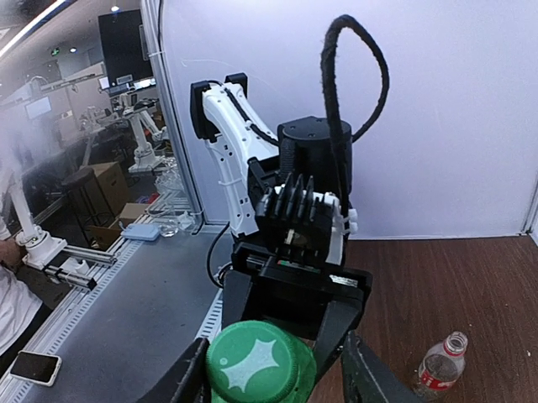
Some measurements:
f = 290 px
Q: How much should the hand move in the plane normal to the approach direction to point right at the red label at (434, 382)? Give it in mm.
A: Right by 215 millimetres and down by 254 millimetres.
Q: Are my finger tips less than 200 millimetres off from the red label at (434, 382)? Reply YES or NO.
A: NO.
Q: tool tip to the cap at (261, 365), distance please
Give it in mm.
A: About 17 millimetres.
